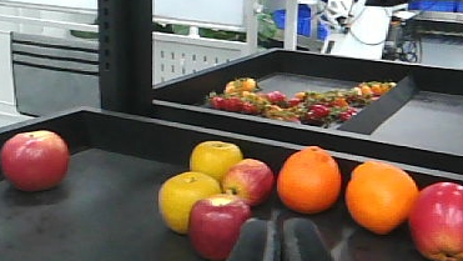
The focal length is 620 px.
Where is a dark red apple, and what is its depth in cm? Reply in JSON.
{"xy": [248, 180], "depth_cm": 87.7}
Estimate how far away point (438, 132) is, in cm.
129.9
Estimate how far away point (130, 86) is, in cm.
114.0
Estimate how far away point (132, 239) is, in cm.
78.9
